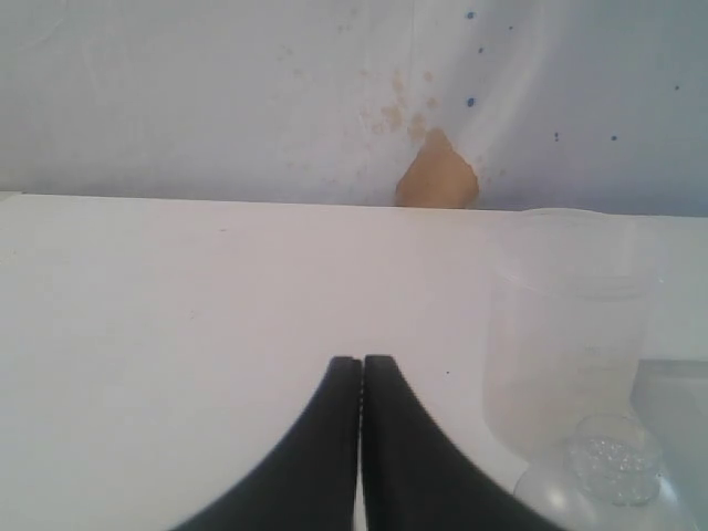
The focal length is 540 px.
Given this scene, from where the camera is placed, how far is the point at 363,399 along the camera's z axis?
0.10 meters

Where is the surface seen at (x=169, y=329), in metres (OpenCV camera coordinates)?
(-0.163, 0.078, 0.488)

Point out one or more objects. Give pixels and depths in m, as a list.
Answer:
- container (565,331): 0.298 m
- lid (614,477): 0.272 m

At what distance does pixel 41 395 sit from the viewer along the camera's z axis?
41.3cm

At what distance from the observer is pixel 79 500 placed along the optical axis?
0.33 metres

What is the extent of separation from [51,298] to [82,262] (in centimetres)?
7.0

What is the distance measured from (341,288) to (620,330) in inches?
11.59

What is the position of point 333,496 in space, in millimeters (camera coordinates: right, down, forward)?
(-2, 31, 66)

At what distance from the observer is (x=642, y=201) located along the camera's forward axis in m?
0.72

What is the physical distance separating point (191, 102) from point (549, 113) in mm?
458

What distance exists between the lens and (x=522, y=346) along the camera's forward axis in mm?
317

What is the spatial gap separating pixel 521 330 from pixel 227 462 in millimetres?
205

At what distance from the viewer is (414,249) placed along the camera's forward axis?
62.3 cm

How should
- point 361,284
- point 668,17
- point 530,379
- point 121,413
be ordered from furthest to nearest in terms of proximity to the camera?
point 668,17
point 361,284
point 121,413
point 530,379

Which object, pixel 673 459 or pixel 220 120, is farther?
pixel 220 120

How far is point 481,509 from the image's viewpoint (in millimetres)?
64

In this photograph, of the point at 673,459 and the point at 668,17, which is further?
the point at 668,17

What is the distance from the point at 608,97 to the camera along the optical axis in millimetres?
666
